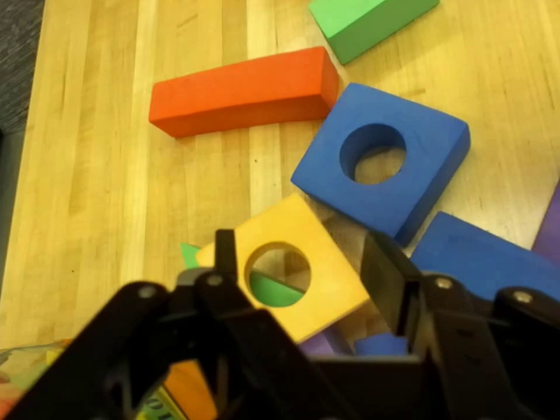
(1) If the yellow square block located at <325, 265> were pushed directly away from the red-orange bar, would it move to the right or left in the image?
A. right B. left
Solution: A
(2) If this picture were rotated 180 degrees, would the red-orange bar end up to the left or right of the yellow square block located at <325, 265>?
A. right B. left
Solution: A
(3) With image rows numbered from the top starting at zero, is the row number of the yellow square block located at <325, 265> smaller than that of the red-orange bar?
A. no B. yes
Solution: A
